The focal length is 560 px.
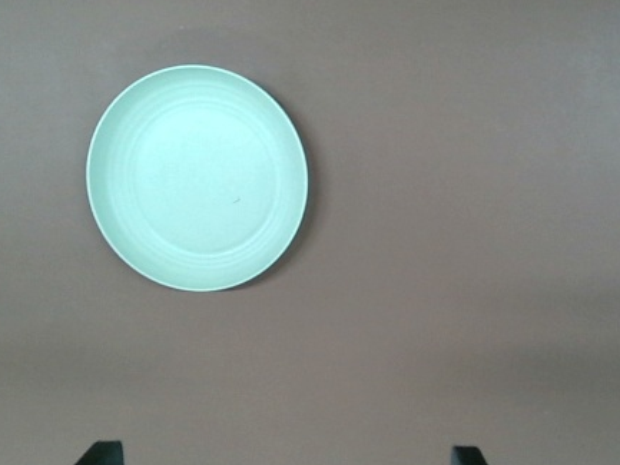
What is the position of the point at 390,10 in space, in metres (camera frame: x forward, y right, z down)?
(0.548, 0.079, -0.217)

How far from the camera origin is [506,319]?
1.871ft

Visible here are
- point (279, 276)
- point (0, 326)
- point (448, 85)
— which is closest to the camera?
point (448, 85)

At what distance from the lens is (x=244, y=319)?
600 millimetres

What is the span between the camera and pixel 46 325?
2.052 ft

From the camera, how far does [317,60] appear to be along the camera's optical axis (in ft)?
1.841

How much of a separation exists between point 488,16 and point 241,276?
1.170 ft

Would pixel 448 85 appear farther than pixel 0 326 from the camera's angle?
No

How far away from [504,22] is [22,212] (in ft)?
1.773

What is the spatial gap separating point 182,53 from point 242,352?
320 millimetres

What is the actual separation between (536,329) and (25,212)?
0.563 meters

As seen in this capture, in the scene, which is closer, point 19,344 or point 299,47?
point 299,47

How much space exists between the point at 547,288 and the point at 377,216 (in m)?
0.191

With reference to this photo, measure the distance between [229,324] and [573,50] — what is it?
446 millimetres

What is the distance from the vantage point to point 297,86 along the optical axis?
0.566 metres

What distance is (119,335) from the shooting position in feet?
2.026

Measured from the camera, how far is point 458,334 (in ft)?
1.893

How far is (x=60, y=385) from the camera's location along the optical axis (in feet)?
2.074

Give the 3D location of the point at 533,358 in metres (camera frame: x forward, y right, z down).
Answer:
(0.572, 0.236, 0.133)

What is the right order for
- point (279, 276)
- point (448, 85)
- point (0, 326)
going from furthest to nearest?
1. point (0, 326)
2. point (279, 276)
3. point (448, 85)

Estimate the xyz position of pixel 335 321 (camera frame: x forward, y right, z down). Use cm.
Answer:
(58.9, 2.8, 9.5)

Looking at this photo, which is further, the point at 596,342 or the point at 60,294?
the point at 60,294

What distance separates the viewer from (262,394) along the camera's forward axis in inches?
23.92
